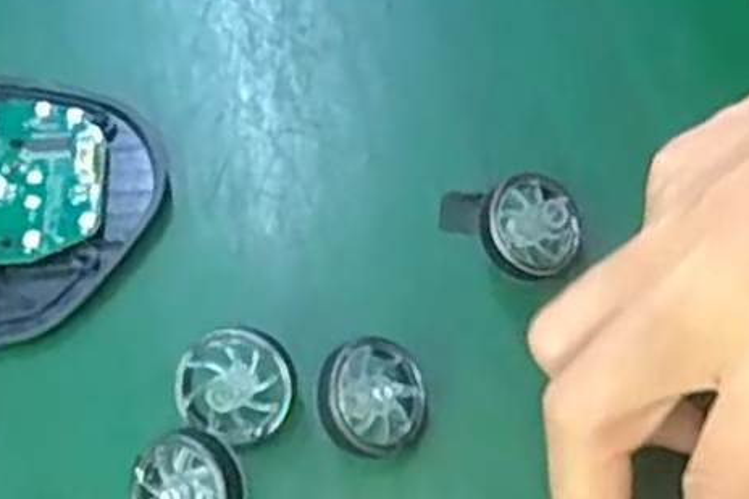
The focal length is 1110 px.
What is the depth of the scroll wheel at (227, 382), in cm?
25.6
